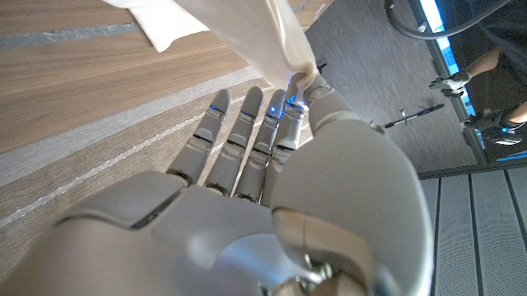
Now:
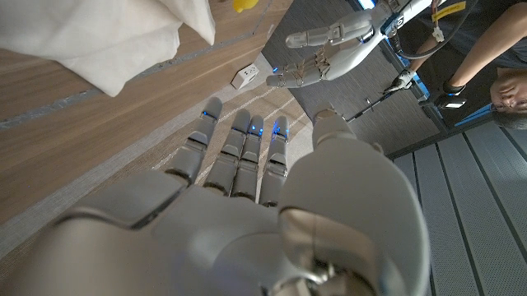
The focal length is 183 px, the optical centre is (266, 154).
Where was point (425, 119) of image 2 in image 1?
[463, 145]
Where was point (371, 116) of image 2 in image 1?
[403, 129]
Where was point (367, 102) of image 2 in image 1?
[402, 114]
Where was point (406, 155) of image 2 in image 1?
[431, 180]
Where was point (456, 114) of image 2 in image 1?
[502, 150]
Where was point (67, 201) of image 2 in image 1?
[95, 136]
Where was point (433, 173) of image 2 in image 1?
[459, 204]
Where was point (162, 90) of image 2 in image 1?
[201, 47]
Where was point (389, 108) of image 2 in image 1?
[424, 125]
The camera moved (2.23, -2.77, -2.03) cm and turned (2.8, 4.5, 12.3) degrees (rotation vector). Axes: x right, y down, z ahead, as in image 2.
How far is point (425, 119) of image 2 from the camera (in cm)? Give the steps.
Same point in image 1: (463, 145)
Lens distortion: small
Without the rotation = (463, 145) rotated by (-2.8, -4.5, -12.3) degrees = (429, 117)
Disparity in x = 429 - 425 = 4 px, too small to triangulate
Estimated depth ≈ 183.3 cm
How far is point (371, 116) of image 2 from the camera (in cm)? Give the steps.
Same point in image 1: (403, 129)
Lens distortion: small
Without the rotation = (403, 129) rotated by (-2.8, -4.5, -12.3) degrees = (374, 114)
Disparity in x = 374 - 371 = 3 px, too small to triangulate
Estimated depth ≈ 206.3 cm
